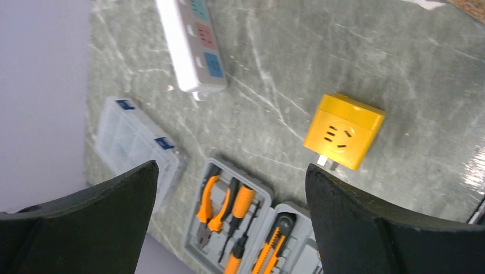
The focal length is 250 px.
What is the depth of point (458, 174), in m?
0.24
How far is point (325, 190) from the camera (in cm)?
11.2
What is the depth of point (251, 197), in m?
0.36
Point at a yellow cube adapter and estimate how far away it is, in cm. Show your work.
Location: (348, 120)
Edges: (331, 159), (356, 101)
Span in pixels = √((356 − 331)² + (159 − 101)²) = 63 px
Actual span ≈ 6.1 cm
Depth = focal length × actual span ÷ span in pixels = 250 × 6.1 ÷ 63 = 24.2 cm
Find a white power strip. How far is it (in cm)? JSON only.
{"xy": [184, 15], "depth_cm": 30.7}
